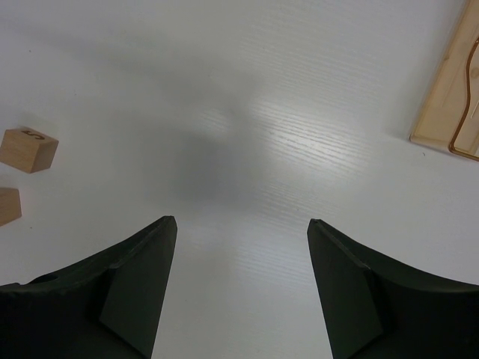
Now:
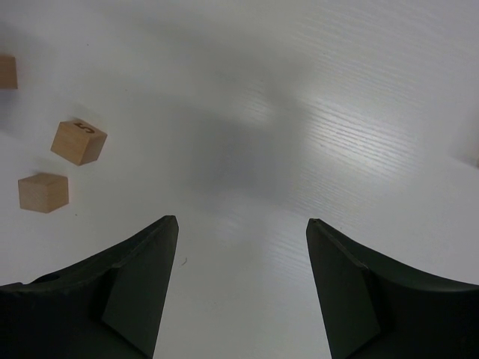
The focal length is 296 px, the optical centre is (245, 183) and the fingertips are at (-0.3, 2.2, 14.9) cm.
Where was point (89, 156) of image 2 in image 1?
[41, 163]
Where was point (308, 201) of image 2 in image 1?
[272, 205]
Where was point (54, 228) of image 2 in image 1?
[6, 245]
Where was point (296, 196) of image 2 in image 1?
[260, 200]
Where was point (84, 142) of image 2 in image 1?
[33, 149]
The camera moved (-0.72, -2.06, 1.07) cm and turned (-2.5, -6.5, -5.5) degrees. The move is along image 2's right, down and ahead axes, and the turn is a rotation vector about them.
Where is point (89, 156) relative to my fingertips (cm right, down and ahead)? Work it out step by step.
Same point in image 1: (41, 163)
Lens distortion: small
Corrected for the turn = (41, 163) rotated by (2.5, 6.5, 5.5) degrees = (89, 135)
Parallax in y = 135 − 156 = -21 px
Pixels from centre = 135 − 183 = -48 px
Depth = (focal length × move down − pixels from centre × move ahead) ÷ parallax = (296 × (-2.06) − (-48) × 1.07) ÷ (-21) = (-609.76 − (-51.36)) ÷ (-21) = -558.4 ÷ (-21) = 26.6 cm
Right of the camera = (x − centre x) × depth ÷ focal length = (89 − 245) × 26.6 ÷ 296 = -14.0 cm
Down from the camera = (y − centre y) × depth ÷ focal length = (156 − 183) × 26.6 ÷ 296 = -2.4 cm
From the fingertips = (right, down, depth) − fingertips = (-14.0, -2.4, 26.6) − (-0.3, 2.2, 14.9) = (-13.7, -4.6, 11.7) cm
Would closing now pinch that exact spot? no
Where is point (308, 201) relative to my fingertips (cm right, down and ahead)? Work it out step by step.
Same point in image 1: (272, 205)
Lens distortion: small
Corrected for the turn = (272, 205) rotated by (2.5, 6.5, 5.5) degrees = (305, 196)
Parallax in y = 196 − 201 = -5 px, too small to triangulate
Estimated depth ≈ 27.8 cm
Right of the camera = (x − centre x) × depth ÷ focal length = (308 − 245) × 27.8 ÷ 296 = 5.9 cm
Down from the camera = (y − centre y) × depth ÷ focal length = (201 − 183) × 27.8 ÷ 296 = 1.7 cm
From the fingertips = (right, down, depth) − fingertips = (5.9, 1.7, 27.8) − (-0.3, 2.2, 14.9) = (6.2, -0.5, 12.9) cm
Would closing now pinch that exact spot? no
